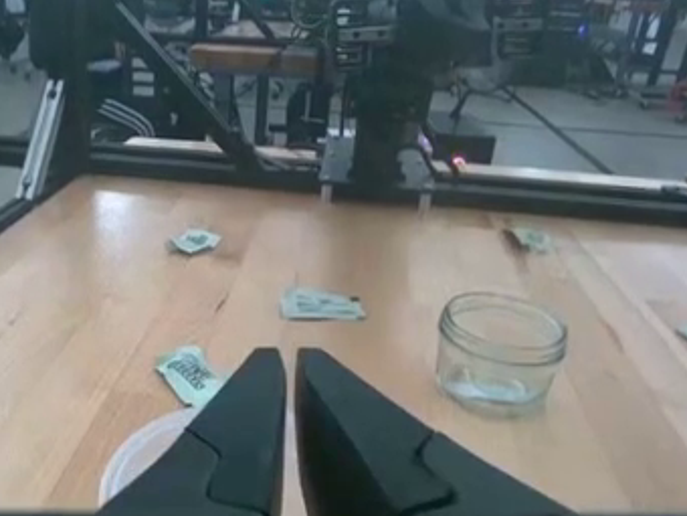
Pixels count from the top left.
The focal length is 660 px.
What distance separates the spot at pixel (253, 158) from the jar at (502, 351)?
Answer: 449 mm
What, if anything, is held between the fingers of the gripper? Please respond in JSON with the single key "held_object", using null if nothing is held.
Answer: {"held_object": null}
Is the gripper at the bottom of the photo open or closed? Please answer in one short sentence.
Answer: The gripper is closed, or very nearly so.
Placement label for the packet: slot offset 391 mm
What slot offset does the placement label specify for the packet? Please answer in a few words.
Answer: 391 mm
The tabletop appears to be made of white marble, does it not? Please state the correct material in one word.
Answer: Wood
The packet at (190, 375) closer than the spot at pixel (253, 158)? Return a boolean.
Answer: True
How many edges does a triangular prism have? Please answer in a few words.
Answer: Nine edges
